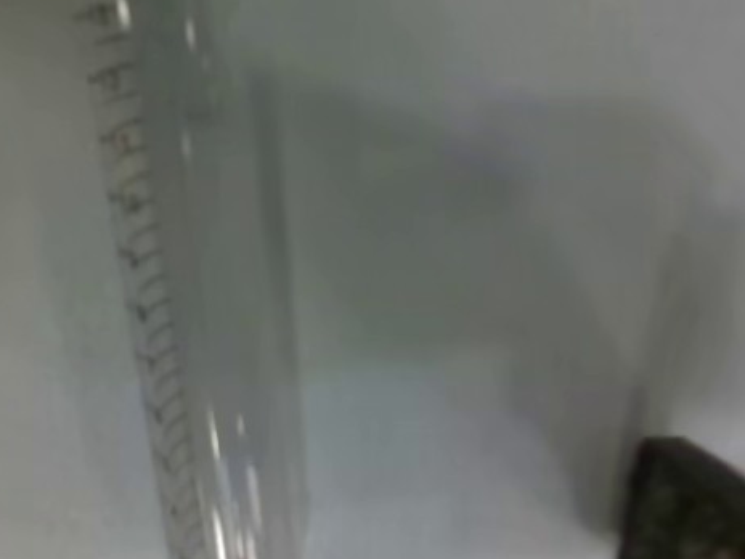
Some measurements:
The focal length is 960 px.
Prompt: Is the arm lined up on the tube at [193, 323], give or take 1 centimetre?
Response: No.

